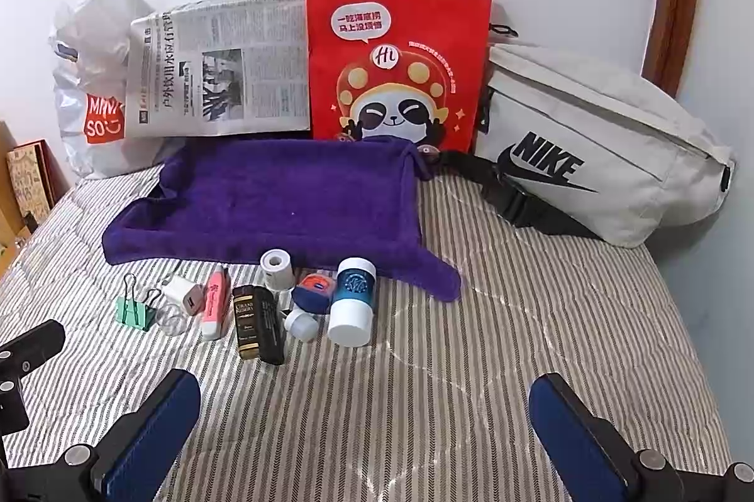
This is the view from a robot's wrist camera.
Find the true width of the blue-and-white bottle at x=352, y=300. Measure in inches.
1.4 inches.

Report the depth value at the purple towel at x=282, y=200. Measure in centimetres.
46.7 centimetres.

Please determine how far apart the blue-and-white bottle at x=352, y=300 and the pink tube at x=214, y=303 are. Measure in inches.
5.2 inches.

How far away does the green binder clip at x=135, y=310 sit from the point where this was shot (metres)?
0.332 metres.

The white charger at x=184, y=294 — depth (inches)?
13.2 inches.

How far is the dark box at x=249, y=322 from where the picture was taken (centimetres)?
33.2 centimetres.

